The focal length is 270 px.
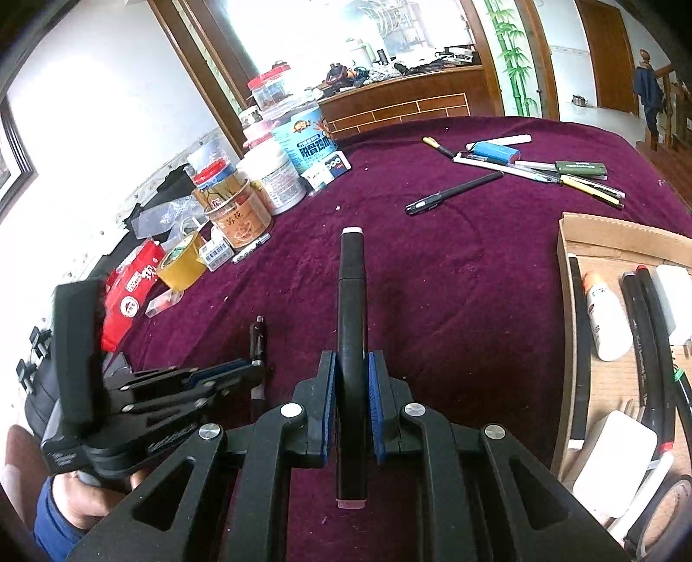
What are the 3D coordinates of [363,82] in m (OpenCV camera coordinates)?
(0.069, -0.879, 0.860)

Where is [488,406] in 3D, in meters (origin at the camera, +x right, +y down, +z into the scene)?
(0.084, 0.068, 0.133)

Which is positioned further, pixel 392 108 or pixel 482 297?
pixel 392 108

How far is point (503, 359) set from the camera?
0.147m

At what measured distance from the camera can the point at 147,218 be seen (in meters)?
0.926

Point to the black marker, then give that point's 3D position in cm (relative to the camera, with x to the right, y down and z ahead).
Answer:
(351, 329), at (0.2, 1.7, 12.2)

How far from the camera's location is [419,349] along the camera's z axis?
0.177 meters

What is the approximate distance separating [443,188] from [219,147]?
1.295 feet

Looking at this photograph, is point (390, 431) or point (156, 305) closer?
point (390, 431)

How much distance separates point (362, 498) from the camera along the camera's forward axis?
85mm

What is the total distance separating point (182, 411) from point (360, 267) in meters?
0.126

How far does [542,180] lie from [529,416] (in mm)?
273

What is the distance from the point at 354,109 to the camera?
953 mm

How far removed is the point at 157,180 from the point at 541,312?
1.740 m

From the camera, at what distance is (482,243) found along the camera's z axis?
21.7cm

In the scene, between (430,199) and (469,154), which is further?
(469,154)

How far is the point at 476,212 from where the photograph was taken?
24.6 centimetres

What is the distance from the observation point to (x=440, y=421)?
0.070m
